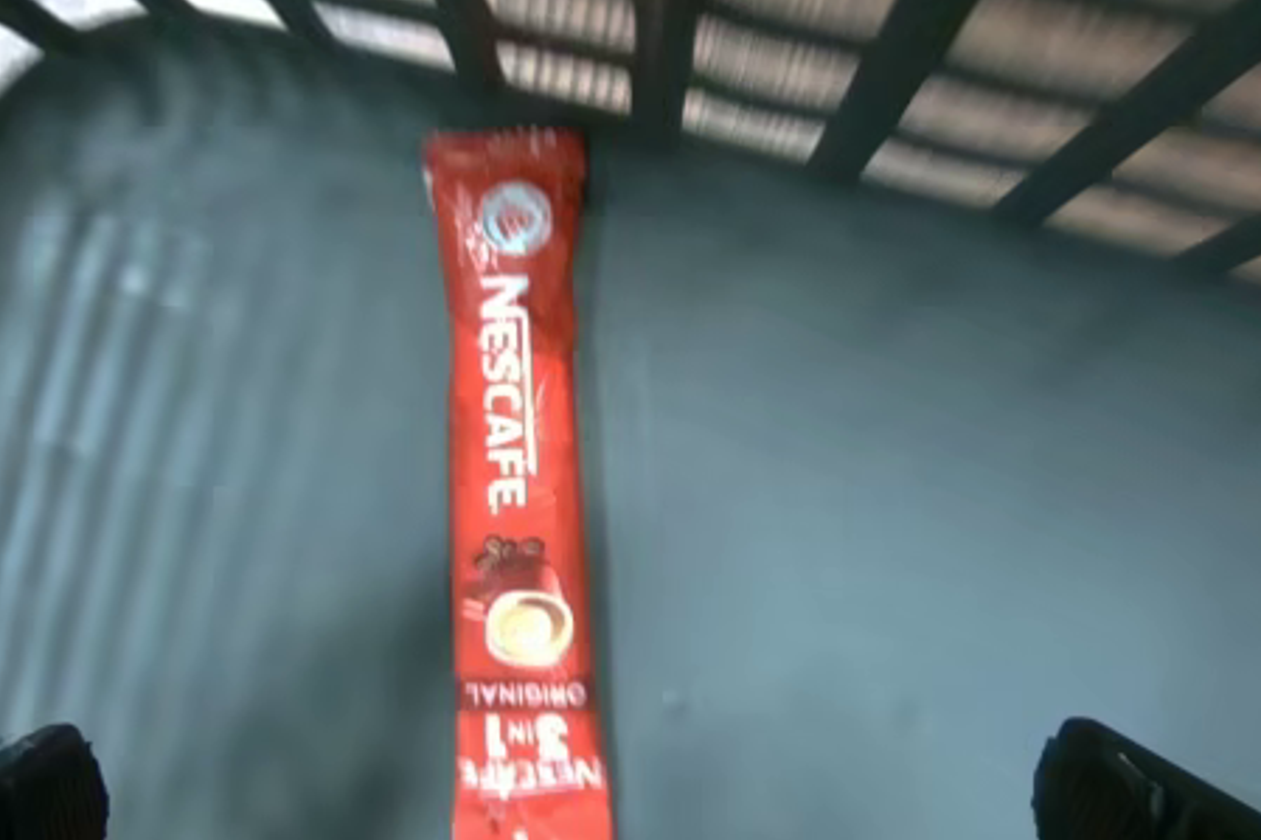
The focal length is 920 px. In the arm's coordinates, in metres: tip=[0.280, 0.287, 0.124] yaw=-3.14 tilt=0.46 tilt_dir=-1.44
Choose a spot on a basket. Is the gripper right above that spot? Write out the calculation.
Basket: pixel (57, 237)
Spot straight below the gripper: (601, 609)
Error right in the image ≈ -0.124 m
Error up in the image ≈ 0.081 m
Image right, in the arm's axes = (cos(yaw), sin(yaw)) = (cos(-3.14), sin(-3.14)) = (-1.000, -0.002)
Image up, in the arm's axes = (-sin(yaw), cos(yaw)) = (0.002, -1.000)
Move = error right × image right + error up × image up = -0.124 × (-1.000, -0.002) + 0.081 × (0.002, -1.000) = (0.124, -0.081) m
Target = tip + move = (0.280, 0.287) + (0.124, -0.081) = (0.404, 0.206) m
Distance to move = √(0.124² + (-0.081)²) = 0.148 m
Lined up (within 0.02 m)? 0.148 ≥ 0.02, so no
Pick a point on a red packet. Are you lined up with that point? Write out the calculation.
Red packet: pixel (506, 175)
Spot straight below the gripper: (601, 609)
Error right in the image ≈ -0.020 m
Error up in the image ≈ 0.092 m
Image right, in the arm's axes = (cos(yaw), sin(yaw)) = (cos(-3.14), sin(-3.14)) = (-1.000, -0.002)
Image up, in the arm's axes = (-sin(yaw), cos(yaw)) = (0.002, -1.000)
Move = error right × image right + error up × image up = -0.020 × (-1.000, -0.002) + 0.092 × (0.002, -1.000) = (0.020, -0.092) m
Target = tip + move = (0.280, 0.287) + (0.020, -0.092) = (0.300, 0.195) m
Distance to move = √(0.020² + (-0.092)²) = 0.094 m
Lined up (within 0.02 m)? 0.094 ≥ 0.02, so no
